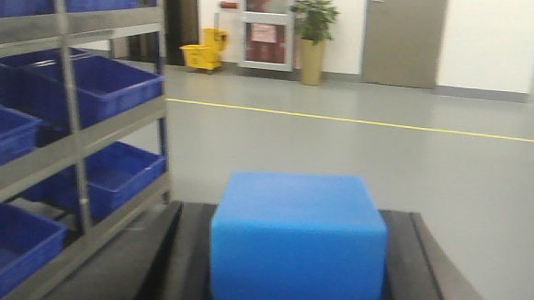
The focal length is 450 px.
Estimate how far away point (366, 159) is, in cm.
296.9
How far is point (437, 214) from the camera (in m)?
2.313
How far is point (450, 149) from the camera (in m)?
3.203
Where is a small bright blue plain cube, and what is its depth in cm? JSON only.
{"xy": [299, 247], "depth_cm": 8.7}
